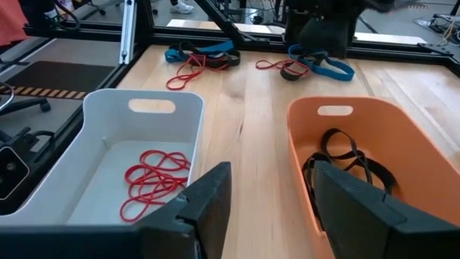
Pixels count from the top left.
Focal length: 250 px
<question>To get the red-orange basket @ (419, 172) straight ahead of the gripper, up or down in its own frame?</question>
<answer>down</answer>
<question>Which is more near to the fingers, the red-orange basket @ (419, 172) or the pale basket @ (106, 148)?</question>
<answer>red-orange basket</answer>
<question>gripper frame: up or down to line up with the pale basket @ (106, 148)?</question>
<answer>down</answer>
